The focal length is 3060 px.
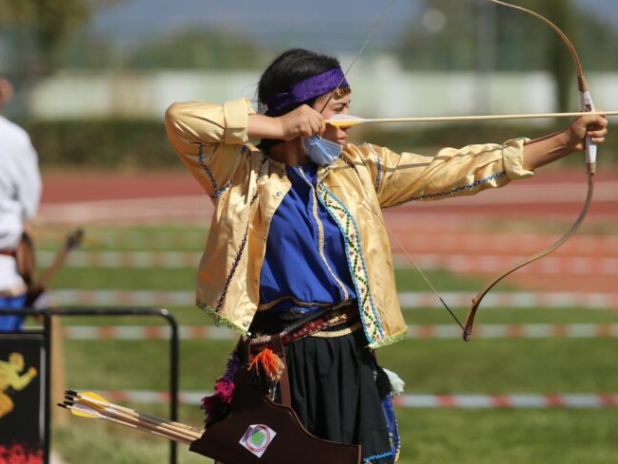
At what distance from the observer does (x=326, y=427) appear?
878 centimetres

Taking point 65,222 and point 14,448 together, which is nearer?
point 14,448

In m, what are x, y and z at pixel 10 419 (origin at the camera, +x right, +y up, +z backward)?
(-1.13, -0.71, -11.63)

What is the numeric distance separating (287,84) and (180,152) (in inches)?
14.8

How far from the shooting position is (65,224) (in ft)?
152

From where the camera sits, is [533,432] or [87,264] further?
[87,264]

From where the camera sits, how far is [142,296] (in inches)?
1135

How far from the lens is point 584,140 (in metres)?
9.25

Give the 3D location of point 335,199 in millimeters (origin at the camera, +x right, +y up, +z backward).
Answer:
(76, 94, -8929)

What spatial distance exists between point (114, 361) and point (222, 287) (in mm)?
13333

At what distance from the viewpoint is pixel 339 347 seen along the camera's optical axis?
8.82 metres

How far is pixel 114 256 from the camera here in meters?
36.4

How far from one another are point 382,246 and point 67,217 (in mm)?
42313

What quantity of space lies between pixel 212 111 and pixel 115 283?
73.3ft

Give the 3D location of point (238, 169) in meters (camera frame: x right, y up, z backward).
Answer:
(-0.21, 0.18, -8.97)

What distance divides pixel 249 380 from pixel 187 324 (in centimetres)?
1707

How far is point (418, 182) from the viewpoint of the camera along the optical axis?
9356mm

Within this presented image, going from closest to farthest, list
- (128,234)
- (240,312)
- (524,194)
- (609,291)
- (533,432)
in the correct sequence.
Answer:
(240,312) < (533,432) < (609,291) < (128,234) < (524,194)

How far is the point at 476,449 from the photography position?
16.2 meters

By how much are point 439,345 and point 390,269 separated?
14.5 m

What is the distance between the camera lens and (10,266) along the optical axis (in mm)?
12186

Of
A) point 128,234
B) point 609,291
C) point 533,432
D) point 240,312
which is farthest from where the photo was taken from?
point 128,234

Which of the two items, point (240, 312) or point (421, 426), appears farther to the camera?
point (421, 426)
